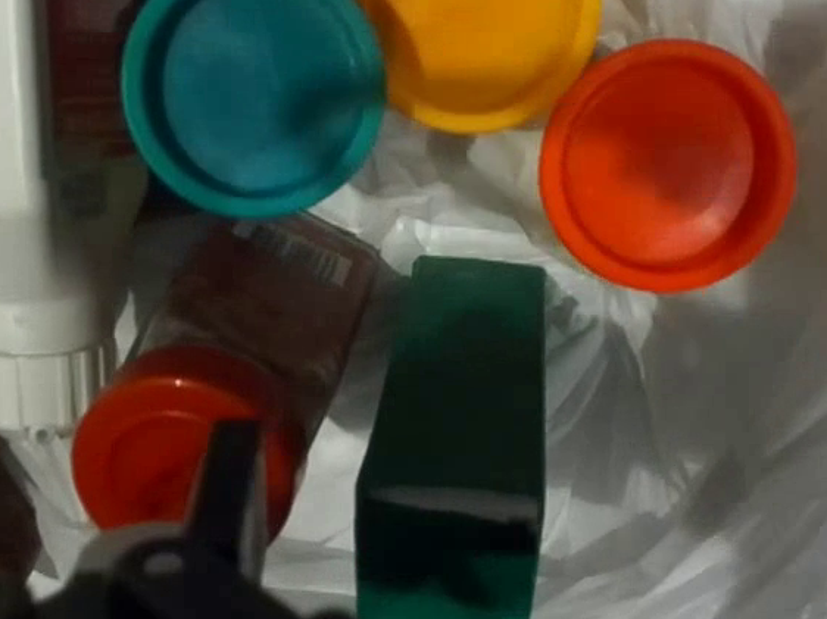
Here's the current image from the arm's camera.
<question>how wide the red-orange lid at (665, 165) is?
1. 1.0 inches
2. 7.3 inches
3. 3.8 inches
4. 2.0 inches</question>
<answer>4.</answer>
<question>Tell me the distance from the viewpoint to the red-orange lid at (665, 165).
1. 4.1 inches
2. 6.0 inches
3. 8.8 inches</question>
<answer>3.</answer>
